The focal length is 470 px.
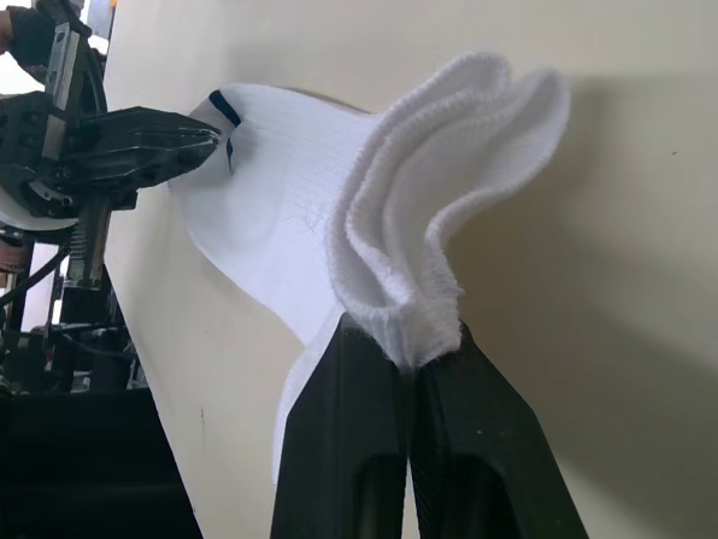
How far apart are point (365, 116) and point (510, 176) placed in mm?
81

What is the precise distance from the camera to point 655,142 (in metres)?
0.091

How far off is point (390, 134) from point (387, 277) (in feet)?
0.090

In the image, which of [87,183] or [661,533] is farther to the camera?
[87,183]

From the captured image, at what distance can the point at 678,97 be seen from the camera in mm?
88

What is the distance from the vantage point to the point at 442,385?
0.066 m

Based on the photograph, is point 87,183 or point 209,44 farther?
point 209,44

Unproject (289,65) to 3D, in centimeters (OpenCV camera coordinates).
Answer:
(-3.2, -9.4, 21.5)

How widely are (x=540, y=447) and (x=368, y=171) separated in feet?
0.167

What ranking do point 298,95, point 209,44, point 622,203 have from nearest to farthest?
point 622,203, point 298,95, point 209,44

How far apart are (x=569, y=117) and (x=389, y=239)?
0.052 m

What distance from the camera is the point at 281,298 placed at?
0.184 m

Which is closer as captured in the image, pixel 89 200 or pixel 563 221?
pixel 563 221

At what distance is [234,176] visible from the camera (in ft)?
0.741

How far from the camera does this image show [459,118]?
89mm

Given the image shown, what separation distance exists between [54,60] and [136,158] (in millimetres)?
74

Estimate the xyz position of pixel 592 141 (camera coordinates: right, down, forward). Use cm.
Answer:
(4.8, -2.7, 9.7)

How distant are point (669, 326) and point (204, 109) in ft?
0.713

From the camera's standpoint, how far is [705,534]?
0.081 meters

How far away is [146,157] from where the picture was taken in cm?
19.7

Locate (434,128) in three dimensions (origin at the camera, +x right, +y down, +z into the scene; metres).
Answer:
(0.014, -0.026, 0.086)

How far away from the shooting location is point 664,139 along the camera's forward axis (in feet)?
0.294

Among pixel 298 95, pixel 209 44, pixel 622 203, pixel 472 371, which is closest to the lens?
pixel 472 371
